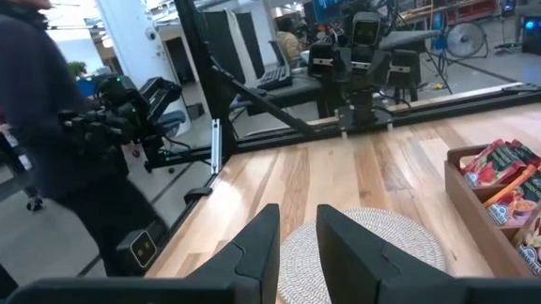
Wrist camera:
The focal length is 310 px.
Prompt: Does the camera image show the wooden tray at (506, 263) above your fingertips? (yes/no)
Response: no

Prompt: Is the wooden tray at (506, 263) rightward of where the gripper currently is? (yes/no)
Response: yes

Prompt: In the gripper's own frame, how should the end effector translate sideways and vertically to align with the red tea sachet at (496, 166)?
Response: right by 26.7 cm; down by 7.9 cm

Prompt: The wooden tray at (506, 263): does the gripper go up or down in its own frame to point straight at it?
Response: down

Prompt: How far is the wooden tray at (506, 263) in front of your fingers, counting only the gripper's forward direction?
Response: 12.9 cm

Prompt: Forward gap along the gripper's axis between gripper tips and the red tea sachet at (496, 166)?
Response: 24.9 cm

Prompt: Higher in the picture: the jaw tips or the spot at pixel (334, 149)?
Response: the spot at pixel (334, 149)

